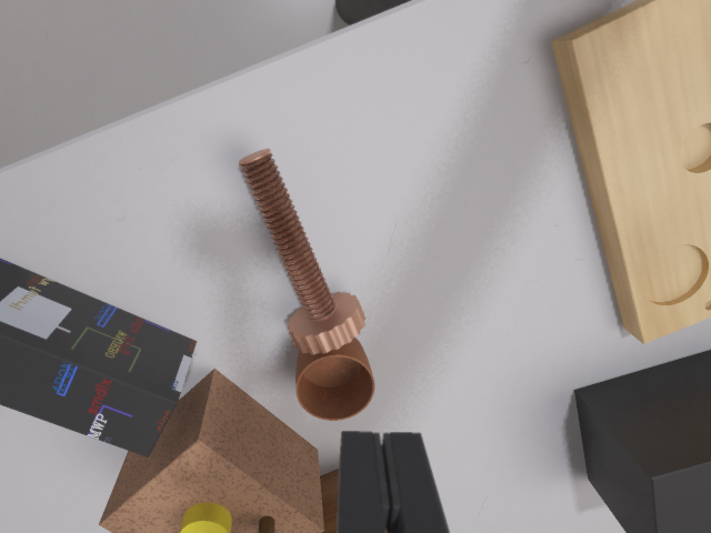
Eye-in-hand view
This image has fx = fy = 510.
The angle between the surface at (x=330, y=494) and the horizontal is 90°.
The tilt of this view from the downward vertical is 24°.
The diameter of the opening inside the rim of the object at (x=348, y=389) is 1.5 inches.
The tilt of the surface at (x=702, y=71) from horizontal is 0°.
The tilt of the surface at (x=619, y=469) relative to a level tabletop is 90°.
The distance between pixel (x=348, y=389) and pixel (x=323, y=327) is 2.5 inches.
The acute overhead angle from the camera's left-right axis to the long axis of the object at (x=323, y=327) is 71°.
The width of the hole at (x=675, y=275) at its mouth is 1.3 inches.
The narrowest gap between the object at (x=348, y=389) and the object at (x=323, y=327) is 0.3 inches.
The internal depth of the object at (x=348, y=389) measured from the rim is 1.0 inches.
